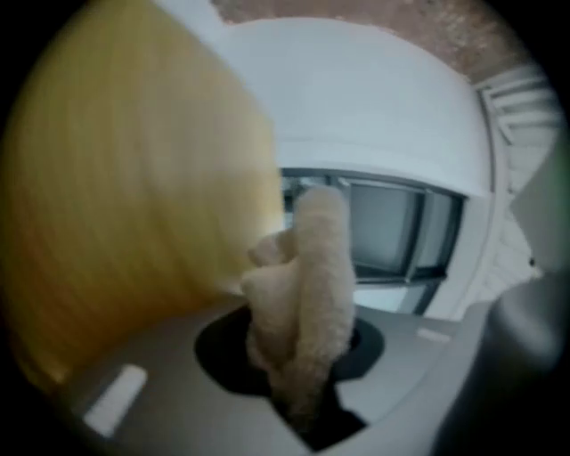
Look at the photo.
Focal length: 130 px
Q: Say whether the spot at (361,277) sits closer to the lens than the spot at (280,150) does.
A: No.
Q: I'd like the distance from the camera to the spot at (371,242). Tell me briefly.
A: Roughly 114.3 cm from the viewpoint.
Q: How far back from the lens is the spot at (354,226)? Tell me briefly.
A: The camera is 115.7 cm from the spot at (354,226).
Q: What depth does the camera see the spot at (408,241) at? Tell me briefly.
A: It's roughly 99.0 cm from the lens.
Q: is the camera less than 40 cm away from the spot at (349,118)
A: No.
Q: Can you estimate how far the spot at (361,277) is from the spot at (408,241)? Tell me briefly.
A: About 55.9 cm apart.
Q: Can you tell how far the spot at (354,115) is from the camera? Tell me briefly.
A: Close to 50.1 cm.
